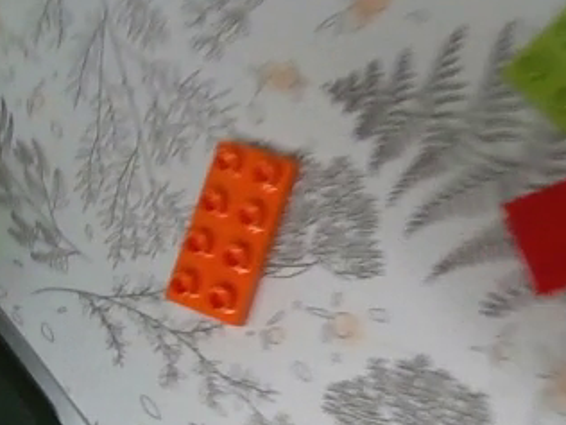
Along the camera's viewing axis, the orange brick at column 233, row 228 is 25.8cm out.
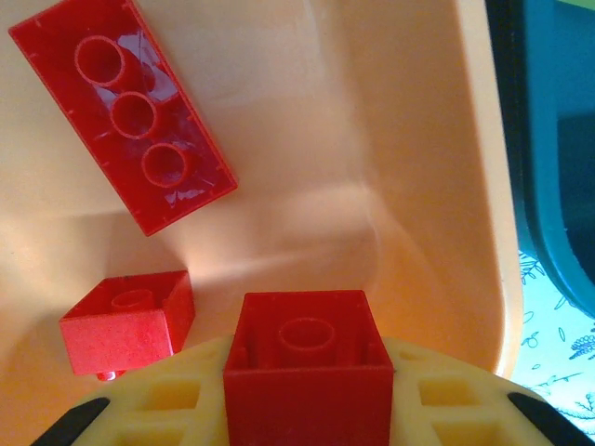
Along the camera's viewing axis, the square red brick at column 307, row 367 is 6.4cm out.
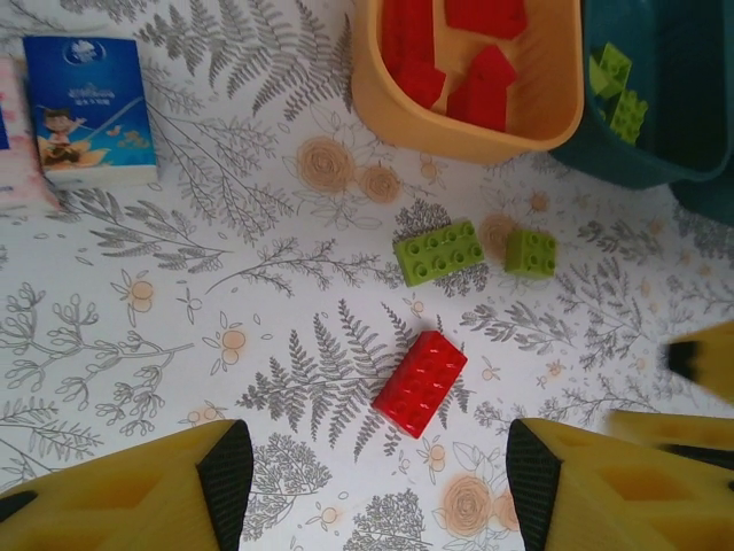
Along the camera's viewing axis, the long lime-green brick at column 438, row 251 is 31.5cm out.
